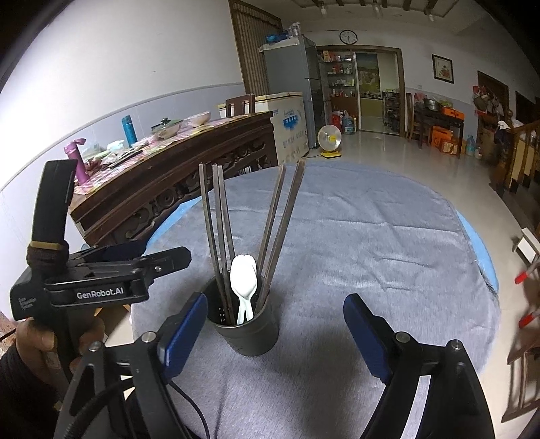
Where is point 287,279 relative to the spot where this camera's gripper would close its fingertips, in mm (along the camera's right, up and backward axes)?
(26, -42, -248)

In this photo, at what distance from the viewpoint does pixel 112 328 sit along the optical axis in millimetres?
1039

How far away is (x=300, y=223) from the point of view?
504 mm

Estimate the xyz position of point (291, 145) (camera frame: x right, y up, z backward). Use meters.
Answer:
(0.219, 1.049, -2.220)

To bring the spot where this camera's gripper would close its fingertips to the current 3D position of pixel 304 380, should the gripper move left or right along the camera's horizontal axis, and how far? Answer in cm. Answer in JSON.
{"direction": "right", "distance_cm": 4.2}

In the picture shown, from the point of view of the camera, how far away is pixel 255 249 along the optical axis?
0.452m

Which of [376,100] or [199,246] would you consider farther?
[376,100]

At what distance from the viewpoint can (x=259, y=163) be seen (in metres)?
1.059

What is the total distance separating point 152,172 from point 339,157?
258.6 cm

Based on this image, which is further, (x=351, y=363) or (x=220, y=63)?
(x=220, y=63)

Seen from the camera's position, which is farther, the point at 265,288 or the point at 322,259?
the point at 322,259

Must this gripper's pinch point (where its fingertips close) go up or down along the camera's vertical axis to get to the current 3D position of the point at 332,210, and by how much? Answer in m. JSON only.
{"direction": "up", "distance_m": 0.107}

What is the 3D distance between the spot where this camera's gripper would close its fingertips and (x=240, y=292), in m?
0.116

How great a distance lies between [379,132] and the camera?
3796mm

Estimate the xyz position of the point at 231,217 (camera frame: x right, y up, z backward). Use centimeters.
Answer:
(-11.6, 5.5, -57.2)

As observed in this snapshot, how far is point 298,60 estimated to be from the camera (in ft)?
6.932

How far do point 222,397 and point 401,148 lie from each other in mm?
3894

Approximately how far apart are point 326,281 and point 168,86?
196.6cm

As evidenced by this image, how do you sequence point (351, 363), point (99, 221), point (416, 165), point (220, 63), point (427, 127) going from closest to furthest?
point (351, 363) → point (99, 221) → point (220, 63) → point (416, 165) → point (427, 127)

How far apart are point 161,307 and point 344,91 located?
470.1 cm

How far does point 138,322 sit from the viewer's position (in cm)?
33.1

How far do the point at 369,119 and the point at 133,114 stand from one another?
480.8 cm

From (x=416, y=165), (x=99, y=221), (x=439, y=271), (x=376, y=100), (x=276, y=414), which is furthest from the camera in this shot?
(x=376, y=100)

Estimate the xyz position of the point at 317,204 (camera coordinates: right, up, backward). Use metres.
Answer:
(0.124, 0.089, -0.559)

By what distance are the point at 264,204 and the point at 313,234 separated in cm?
20.1

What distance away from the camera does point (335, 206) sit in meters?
0.539

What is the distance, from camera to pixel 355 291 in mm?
331
